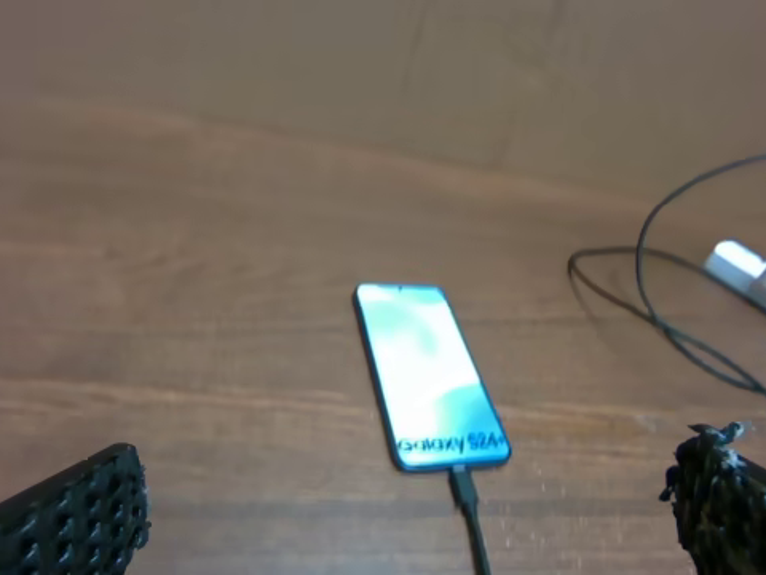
Lining my fingers up with the phone seen at x=442, y=422 takes a sideways move of 29 mm to the right.
Measured along the approach axis, the fingertips are short of the phone seen at x=442, y=422 by 180 mm.
